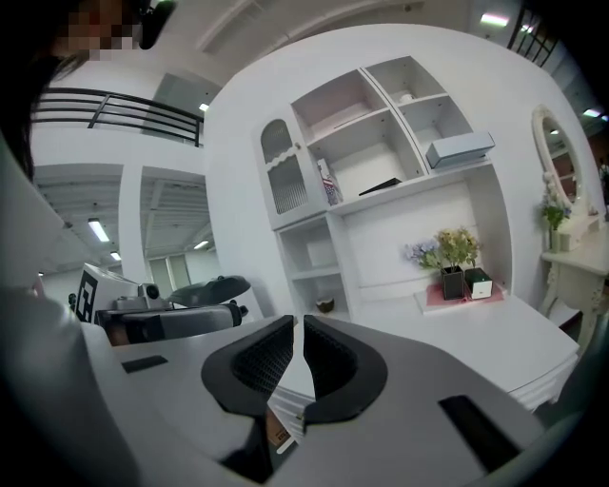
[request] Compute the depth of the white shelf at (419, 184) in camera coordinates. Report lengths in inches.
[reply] 17.3
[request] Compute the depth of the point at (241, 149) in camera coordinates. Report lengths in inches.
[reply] 45.3
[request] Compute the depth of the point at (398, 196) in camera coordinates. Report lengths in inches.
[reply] 23.4
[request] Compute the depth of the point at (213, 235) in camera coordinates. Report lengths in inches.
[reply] 59.1
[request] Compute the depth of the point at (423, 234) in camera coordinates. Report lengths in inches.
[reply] 23.6
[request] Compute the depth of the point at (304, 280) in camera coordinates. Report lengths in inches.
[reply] 32.3
